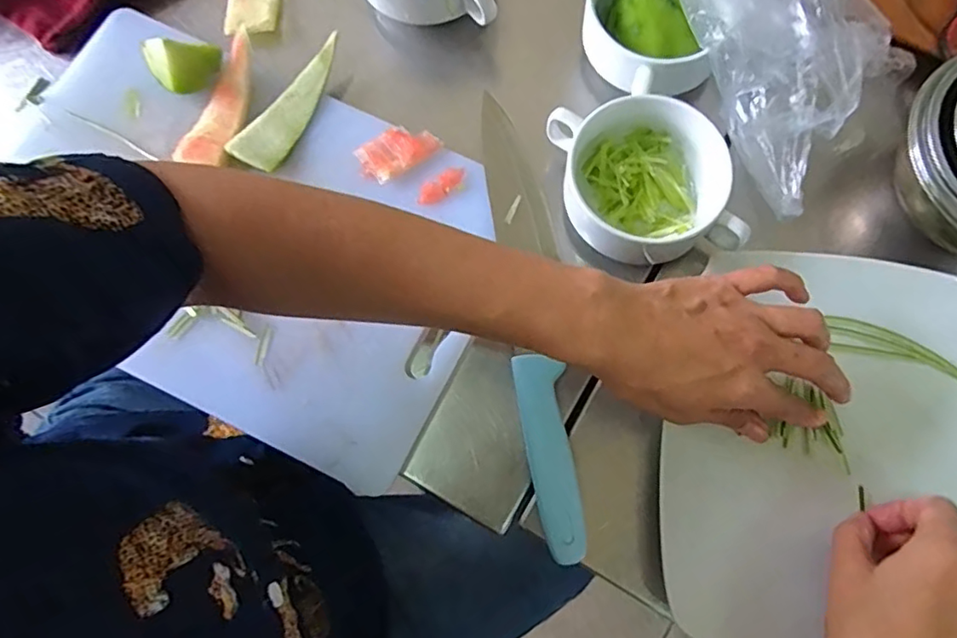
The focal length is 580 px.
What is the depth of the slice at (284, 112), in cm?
41.0
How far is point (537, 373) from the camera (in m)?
0.372
